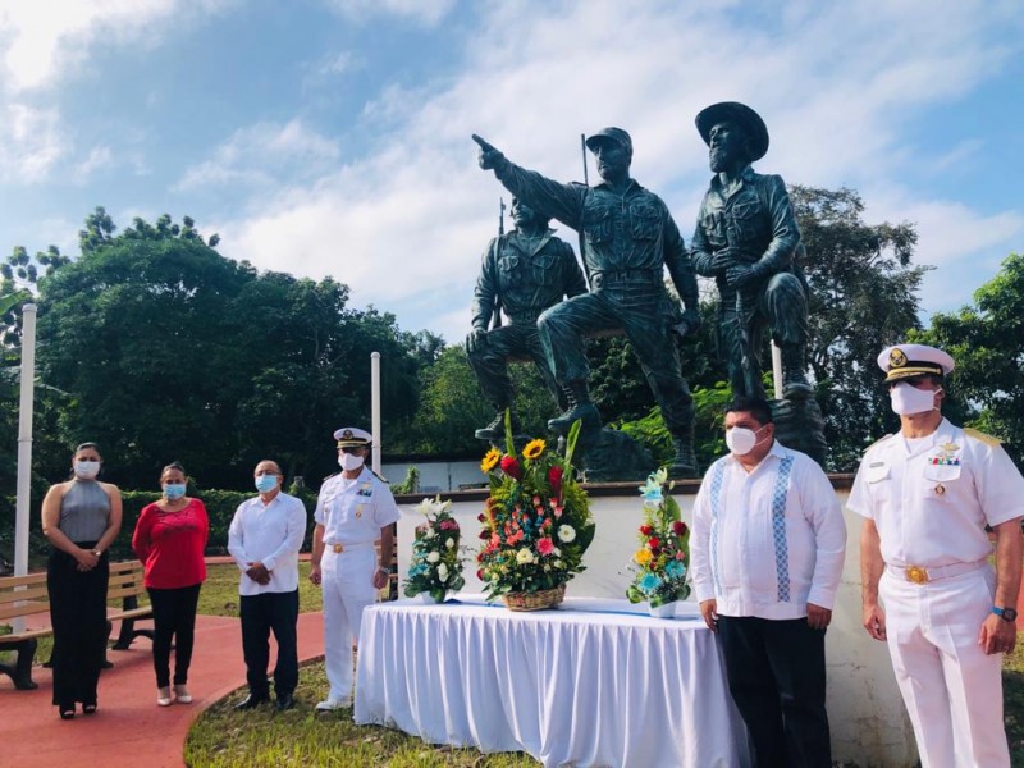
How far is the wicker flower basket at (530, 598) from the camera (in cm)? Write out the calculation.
Edge pixels: (503, 601), (566, 591)
Actual size ≈ 34.8 cm
Size in pixels = √((566 − 503)² + (601 − 591)²) = 64 px
Focal length ≈ 810 px
Distance = focal length × actual size ÷ size in pixels = 810 × 34.8 ÷ 64 = 440.4 cm
